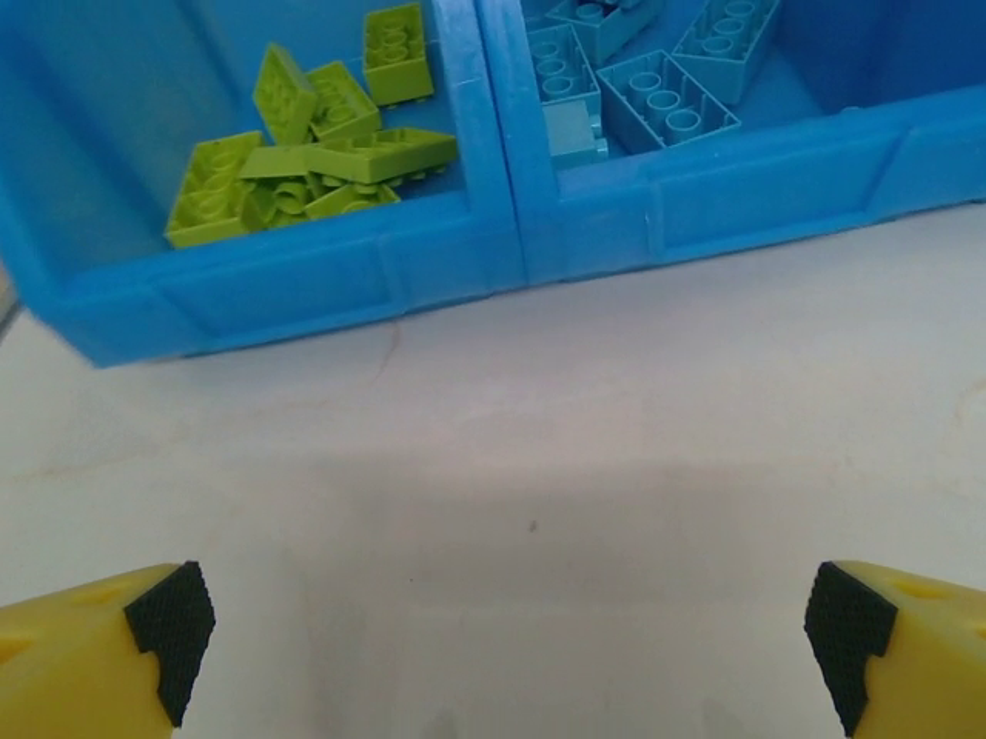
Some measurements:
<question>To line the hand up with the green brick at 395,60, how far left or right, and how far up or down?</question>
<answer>left by 0.052 m, then up by 0.080 m</answer>
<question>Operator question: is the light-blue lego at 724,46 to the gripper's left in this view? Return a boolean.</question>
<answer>false</answer>
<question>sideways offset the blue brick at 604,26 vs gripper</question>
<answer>right by 0.050 m</answer>
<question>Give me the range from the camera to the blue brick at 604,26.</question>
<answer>0.289 m</answer>
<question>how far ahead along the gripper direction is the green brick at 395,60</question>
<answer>0.262 m</answer>
